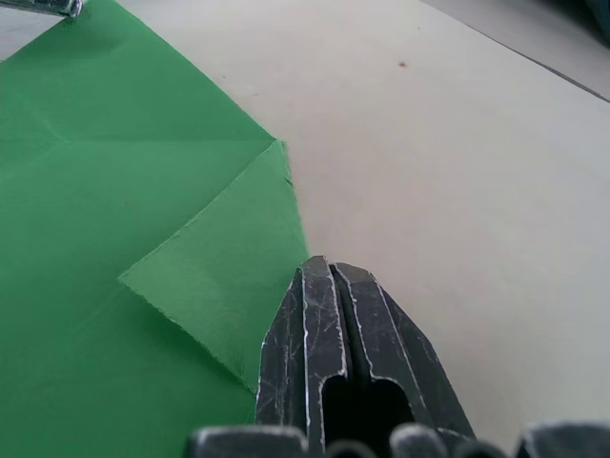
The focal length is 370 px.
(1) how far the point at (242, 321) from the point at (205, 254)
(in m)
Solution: 0.023
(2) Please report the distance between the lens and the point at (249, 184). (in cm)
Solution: 12.2
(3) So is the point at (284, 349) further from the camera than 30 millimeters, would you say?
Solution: yes
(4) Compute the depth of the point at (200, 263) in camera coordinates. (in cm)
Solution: 10.2
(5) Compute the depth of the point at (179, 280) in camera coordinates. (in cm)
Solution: 9.8
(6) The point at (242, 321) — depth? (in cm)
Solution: 9.4
